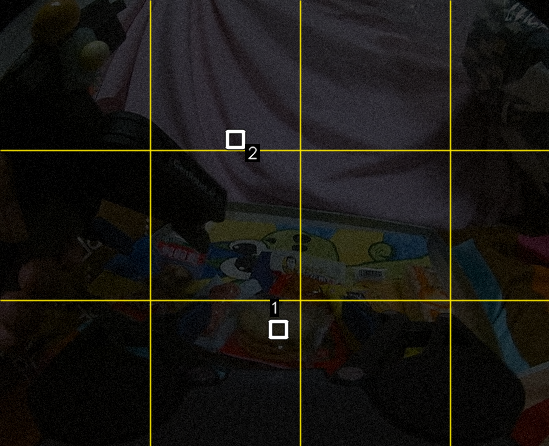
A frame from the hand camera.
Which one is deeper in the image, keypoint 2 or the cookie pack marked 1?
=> keypoint 2
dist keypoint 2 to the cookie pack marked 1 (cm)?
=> 35.7
